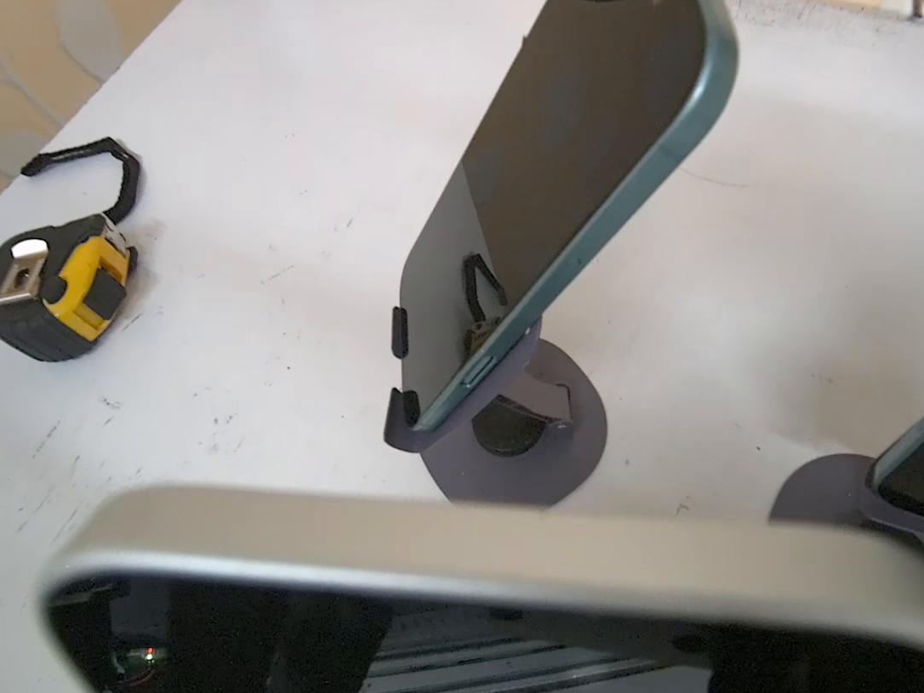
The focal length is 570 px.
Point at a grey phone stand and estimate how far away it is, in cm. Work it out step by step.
Location: (519, 442)
Opposite edges: (427, 467), (595, 391)
Size in the image = sqrt((595 - 427)^2 + (467 - 391)^2) = 184 px
Real size ≈ 8.2 cm
Distance = focal length * real size / size in the image = 570 * 8.2 / 184 = 25.4 cm
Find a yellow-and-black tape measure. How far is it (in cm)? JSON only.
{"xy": [48, 293], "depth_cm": 27.4}
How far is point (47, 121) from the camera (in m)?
0.426
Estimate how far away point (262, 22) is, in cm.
39.4
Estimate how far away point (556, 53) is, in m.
0.141
